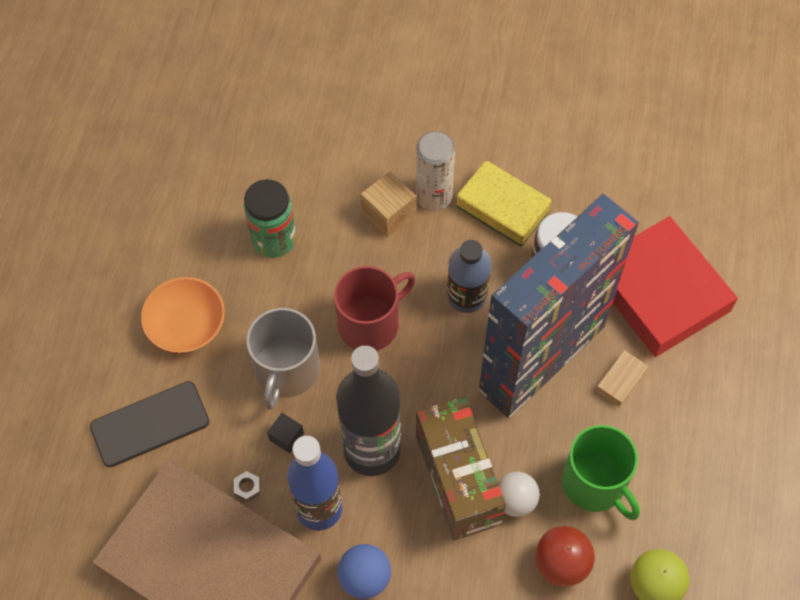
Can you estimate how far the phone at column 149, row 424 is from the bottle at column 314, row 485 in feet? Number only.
1.0

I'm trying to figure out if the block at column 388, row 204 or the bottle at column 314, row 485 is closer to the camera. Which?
bottle

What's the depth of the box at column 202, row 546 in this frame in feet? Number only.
5.2

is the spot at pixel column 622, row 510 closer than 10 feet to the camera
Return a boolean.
true

